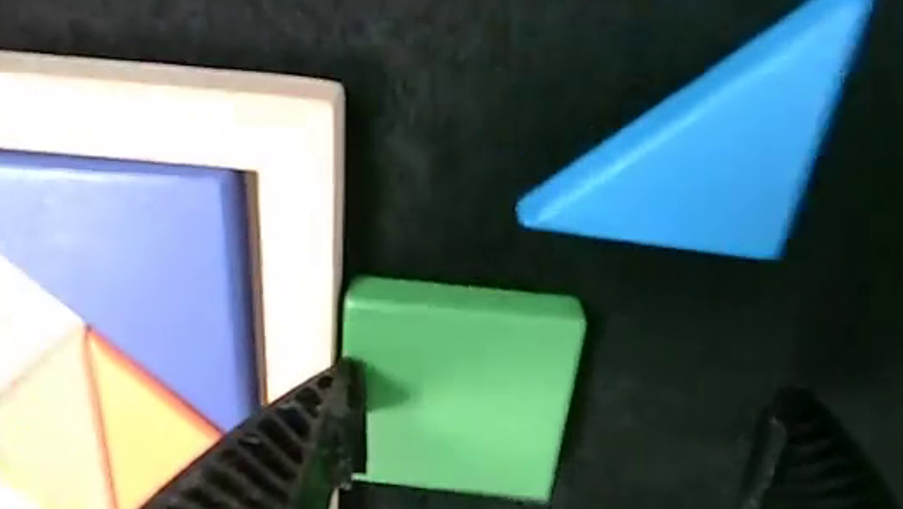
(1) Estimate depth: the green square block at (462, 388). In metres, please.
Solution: 0.123
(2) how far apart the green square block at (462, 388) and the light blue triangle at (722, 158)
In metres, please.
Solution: 0.051
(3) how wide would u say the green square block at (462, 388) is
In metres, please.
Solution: 0.032
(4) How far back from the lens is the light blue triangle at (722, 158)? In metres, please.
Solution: 0.098
